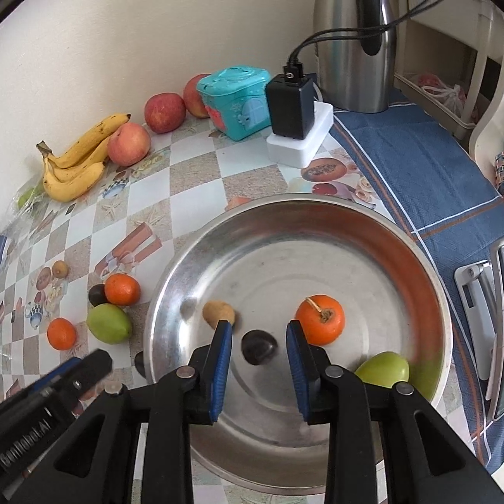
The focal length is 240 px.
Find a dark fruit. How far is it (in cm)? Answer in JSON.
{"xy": [258, 346], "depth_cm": 16.4}
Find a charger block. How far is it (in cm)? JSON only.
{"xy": [291, 109], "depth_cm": 19.2}
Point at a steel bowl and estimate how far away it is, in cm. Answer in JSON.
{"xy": [394, 248], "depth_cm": 16.8}
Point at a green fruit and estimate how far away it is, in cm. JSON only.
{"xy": [384, 369], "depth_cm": 12.6}
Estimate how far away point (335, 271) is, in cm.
19.4
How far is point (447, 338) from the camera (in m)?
0.123
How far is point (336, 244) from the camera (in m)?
0.199
